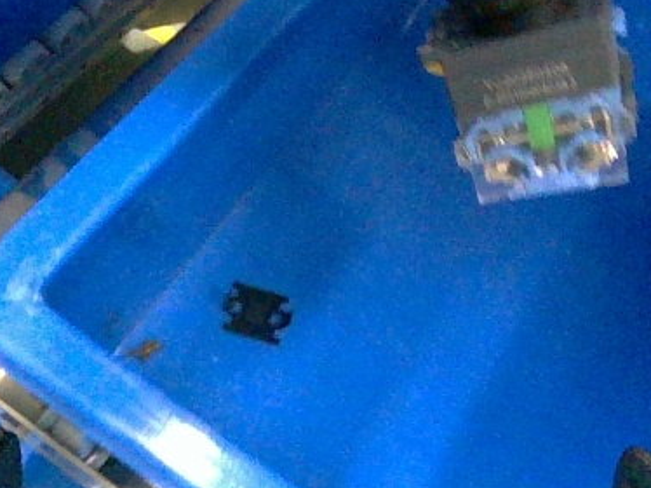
Quick one: depth of the large blue crate at (413, 455)? (Unit: cm)

Roughly 35.8 centimeters

I'm aiming for the large blue crate at (413, 455): left or right from here?

Right

